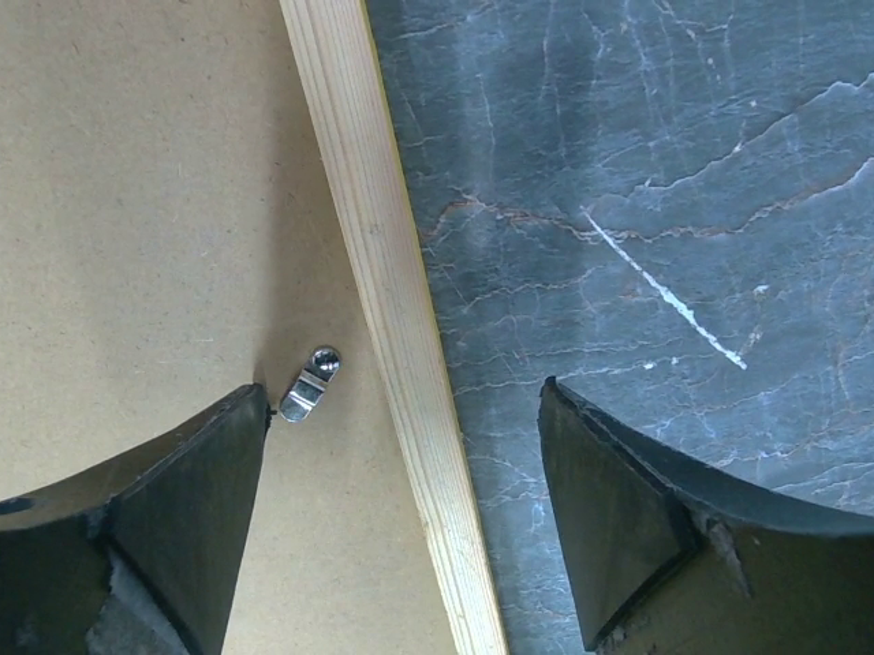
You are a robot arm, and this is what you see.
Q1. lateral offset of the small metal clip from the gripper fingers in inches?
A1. left 0.8 inches

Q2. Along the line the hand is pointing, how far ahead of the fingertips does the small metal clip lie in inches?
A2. 0.3 inches

